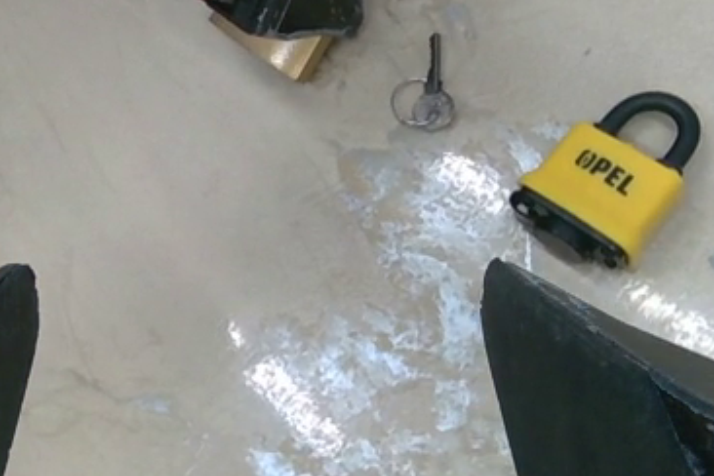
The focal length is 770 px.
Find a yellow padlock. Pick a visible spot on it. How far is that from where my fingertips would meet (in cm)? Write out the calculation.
Where the fingertips would meet: pixel (255, 280), depth ≈ 14.9 cm
Yellow padlock: pixel (605, 186), depth ≈ 27.1 cm
Ahead = object depth − fingertip depth = 27.1 − 14.9 = 12.2 cm
Right of the fingertips ≈ 12.3 cm
Down from the fingertips ≈ -1.8 cm
Total distance = √(ahead² + right² + down²) = √(12.2² + 12.3² + (-1.8)²) = 17.4 cm
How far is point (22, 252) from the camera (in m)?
0.417
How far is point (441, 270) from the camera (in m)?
0.317
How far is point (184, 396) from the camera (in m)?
0.354
